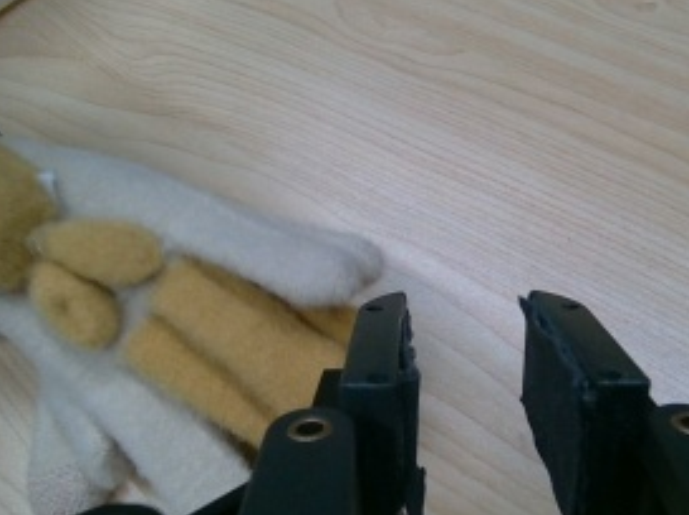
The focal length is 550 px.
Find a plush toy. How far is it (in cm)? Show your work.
Location: (167, 296)
Edge pixels: (35, 513), (148, 170)
Apparent size = sqrt((148 - 35)^2 + (513 - 170)^2) = 361 px
True size: about 11.3 cm
Depth = focal length * true size / apparent size = 550 * 11.3 / 361 = 17.2 cm
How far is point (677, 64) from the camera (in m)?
0.229
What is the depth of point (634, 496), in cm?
7.5
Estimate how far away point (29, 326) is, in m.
0.170
